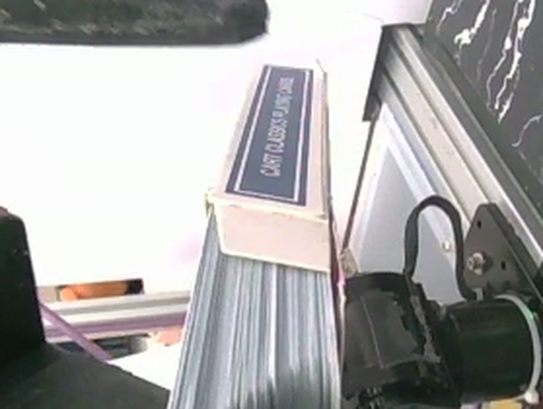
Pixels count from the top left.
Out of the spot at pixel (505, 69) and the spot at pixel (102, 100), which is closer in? the spot at pixel (505, 69)
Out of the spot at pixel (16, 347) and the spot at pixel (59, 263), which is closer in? the spot at pixel (16, 347)
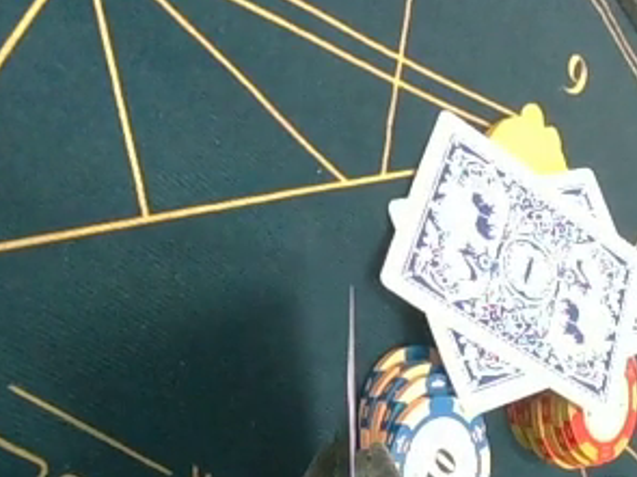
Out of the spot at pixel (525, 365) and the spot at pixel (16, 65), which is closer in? the spot at pixel (16, 65)
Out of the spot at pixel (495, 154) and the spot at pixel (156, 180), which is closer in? the spot at pixel (156, 180)
